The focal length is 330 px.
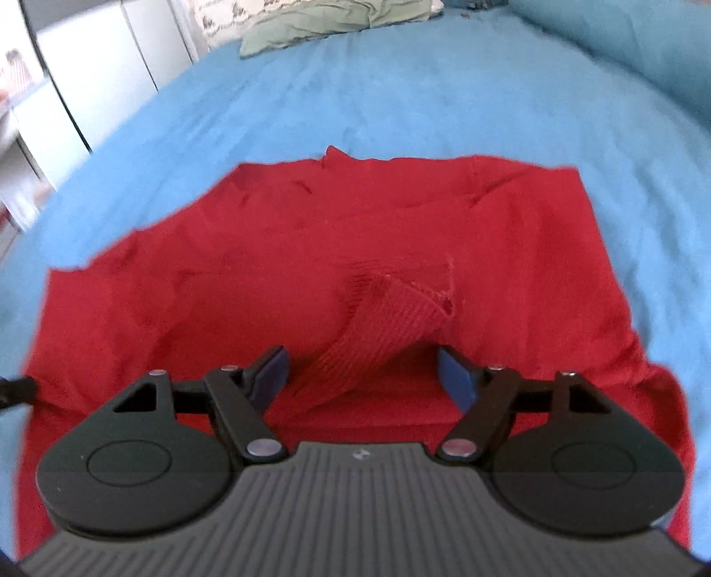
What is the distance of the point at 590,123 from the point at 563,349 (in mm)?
278

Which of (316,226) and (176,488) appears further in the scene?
(316,226)

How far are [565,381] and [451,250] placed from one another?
4.00 inches

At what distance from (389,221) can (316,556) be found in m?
0.18

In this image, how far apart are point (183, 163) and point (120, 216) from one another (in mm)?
108

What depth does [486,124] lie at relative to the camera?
27.6 cm

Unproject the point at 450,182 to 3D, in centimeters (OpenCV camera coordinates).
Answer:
(6.4, -7.4, 22.6)

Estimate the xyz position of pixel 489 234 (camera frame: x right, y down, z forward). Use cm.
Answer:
(7.1, -2.8, 17.2)

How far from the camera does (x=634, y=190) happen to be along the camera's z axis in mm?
183

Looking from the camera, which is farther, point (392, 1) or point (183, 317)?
point (392, 1)

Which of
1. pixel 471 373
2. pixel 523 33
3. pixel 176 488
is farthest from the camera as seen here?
pixel 523 33

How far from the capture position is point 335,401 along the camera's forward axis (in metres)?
0.14

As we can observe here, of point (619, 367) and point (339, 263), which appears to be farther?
point (339, 263)

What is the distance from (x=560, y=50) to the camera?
448mm

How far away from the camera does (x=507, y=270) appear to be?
157 millimetres

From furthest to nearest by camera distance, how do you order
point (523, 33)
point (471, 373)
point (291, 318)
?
point (523, 33) > point (291, 318) > point (471, 373)

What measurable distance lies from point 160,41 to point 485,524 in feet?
5.40

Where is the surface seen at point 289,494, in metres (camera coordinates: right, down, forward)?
(-0.012, 0.036, 0.047)

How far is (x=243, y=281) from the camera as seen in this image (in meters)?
0.18

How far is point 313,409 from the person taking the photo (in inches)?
5.50

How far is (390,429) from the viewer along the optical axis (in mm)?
129

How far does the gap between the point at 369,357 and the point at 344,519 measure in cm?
9.5

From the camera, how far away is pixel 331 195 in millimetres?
241
